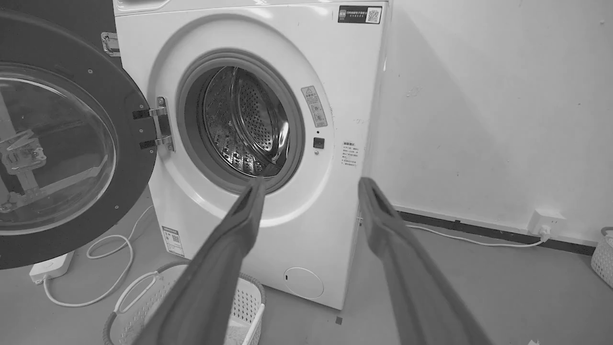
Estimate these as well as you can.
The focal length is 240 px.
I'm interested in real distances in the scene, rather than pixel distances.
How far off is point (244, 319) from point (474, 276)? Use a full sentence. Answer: A straight line from point (474, 276) to point (244, 319) would be 73.9cm long.
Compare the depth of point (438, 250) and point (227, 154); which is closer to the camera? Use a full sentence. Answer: Between point (227, 154) and point (438, 250), the nearer to the camera turns out to be point (227, 154).
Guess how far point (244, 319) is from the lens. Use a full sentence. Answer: Point (244, 319) appears at a camera distance of 58.0cm.
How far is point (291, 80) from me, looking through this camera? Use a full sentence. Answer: The z-distance from the camera to point (291, 80) is 45.3cm.
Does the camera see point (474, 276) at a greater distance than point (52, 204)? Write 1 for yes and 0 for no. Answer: 1
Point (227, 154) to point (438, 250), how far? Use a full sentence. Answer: Point (438, 250) lies at a distance from point (227, 154) of about 84.5cm.
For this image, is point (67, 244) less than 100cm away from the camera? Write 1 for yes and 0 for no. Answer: 1
